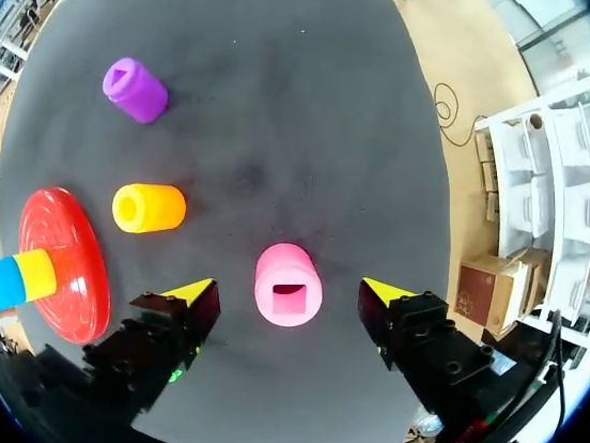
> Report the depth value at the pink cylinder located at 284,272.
It's 105 millimeters away.
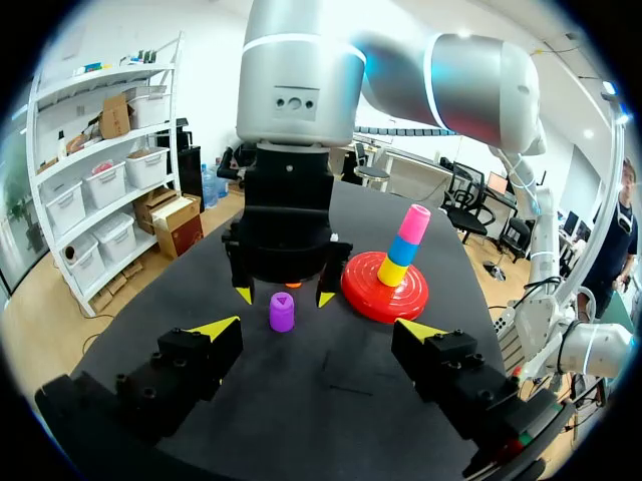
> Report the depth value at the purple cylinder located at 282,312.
It's 291 millimeters away.
